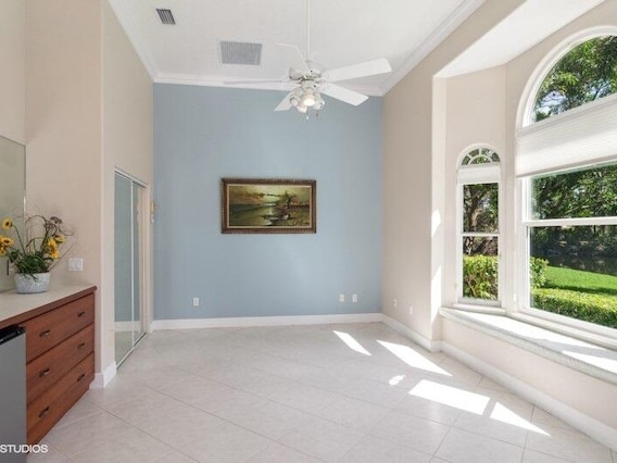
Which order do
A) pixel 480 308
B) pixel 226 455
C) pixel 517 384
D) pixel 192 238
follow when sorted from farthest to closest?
pixel 192 238 → pixel 480 308 → pixel 517 384 → pixel 226 455

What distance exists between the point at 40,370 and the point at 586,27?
15.5 ft

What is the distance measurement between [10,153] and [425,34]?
160 inches

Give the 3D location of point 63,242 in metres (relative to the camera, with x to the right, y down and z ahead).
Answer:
(-2.07, 0.10, 3.19)

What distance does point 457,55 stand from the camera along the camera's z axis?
3.84 m

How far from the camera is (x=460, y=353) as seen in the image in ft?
13.3

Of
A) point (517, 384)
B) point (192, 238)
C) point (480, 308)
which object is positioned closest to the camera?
point (517, 384)

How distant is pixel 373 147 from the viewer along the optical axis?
5751mm

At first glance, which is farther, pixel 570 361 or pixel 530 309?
pixel 530 309

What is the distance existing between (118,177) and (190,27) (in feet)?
5.68

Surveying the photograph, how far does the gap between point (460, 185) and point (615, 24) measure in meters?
1.87

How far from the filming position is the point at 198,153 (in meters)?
5.27

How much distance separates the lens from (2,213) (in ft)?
9.42

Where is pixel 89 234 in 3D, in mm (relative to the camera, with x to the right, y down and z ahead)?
(-1860, 23, 3215)

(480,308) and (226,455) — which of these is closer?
(226,455)

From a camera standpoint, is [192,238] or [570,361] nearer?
[570,361]

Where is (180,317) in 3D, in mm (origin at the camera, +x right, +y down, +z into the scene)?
(-1761, 1189, 5243)

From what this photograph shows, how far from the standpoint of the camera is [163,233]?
518 cm

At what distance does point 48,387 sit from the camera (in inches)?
98.2

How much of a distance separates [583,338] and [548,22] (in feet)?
8.53

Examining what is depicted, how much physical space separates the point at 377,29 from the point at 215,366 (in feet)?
12.7

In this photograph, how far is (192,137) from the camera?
5254 millimetres

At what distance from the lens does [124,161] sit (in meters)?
3.86
